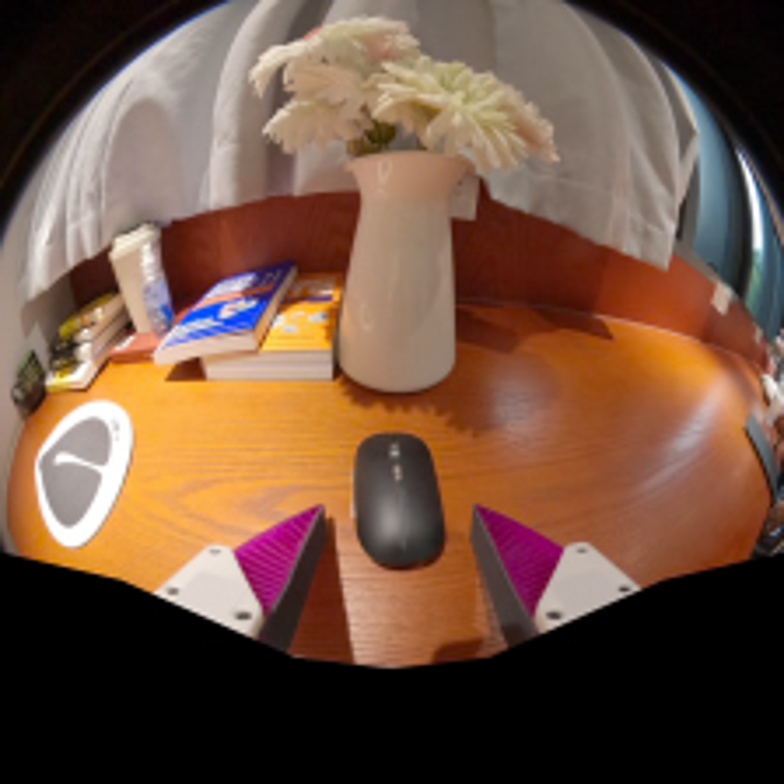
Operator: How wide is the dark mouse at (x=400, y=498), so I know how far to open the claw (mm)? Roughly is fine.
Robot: ~54 mm.
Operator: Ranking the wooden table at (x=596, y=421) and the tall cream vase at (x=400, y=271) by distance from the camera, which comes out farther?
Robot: The wooden table.
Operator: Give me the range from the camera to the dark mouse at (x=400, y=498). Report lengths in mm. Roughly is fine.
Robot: ~185 mm.
